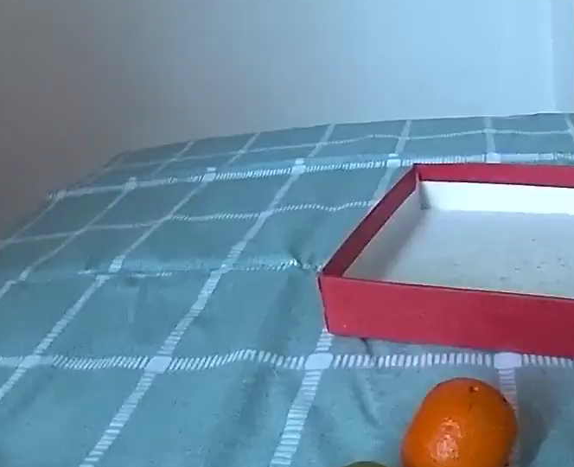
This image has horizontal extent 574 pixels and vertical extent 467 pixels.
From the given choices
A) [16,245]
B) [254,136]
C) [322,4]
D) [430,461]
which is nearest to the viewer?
[430,461]

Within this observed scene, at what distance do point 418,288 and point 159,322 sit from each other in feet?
0.528

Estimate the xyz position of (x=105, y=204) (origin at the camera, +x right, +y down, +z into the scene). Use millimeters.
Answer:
(-177, -32, 615)

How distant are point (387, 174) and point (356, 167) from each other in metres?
0.042

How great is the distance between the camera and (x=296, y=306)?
1.164ft

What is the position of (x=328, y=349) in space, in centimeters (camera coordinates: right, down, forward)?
(2.0, 5.6, 31.1)

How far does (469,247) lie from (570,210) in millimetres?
87

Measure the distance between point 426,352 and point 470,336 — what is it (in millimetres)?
23

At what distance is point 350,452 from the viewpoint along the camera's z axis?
0.239 meters

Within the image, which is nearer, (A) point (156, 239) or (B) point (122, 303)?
(B) point (122, 303)

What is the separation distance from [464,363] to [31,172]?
0.870 m

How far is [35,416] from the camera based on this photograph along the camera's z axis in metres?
0.300

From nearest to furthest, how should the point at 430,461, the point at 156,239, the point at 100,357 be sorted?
the point at 430,461 < the point at 100,357 < the point at 156,239

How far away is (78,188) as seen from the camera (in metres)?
0.683

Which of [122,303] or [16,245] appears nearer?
[122,303]

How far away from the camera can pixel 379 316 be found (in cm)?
30.0

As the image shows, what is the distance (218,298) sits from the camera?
38.1 cm

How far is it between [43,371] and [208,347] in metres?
0.098

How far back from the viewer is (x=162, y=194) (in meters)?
0.603

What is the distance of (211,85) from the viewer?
94.2cm

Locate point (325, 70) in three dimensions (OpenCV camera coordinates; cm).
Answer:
(5.2, -24.2, 93.2)

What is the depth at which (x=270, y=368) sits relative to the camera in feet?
0.993

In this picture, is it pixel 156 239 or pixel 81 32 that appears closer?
pixel 156 239
